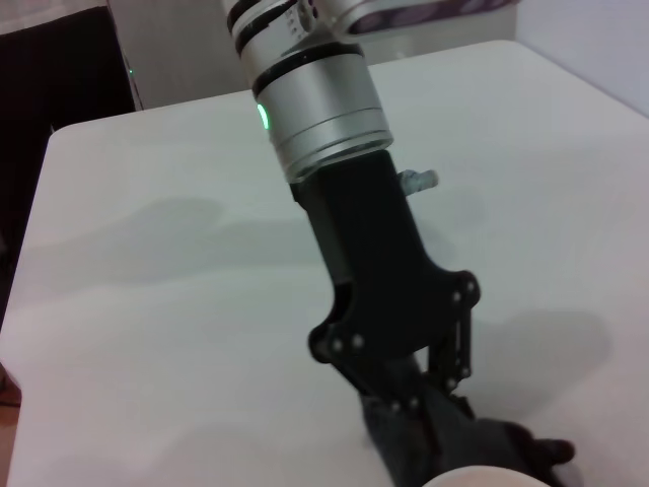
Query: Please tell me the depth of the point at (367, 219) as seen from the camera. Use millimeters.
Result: 265 mm
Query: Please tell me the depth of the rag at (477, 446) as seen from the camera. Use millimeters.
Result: 264 mm
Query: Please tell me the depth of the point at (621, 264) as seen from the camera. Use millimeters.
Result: 434 mm
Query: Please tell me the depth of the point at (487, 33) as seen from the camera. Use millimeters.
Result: 994 mm
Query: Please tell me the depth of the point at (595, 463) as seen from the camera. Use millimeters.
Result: 318 mm
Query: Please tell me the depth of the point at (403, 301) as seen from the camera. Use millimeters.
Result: 267 mm
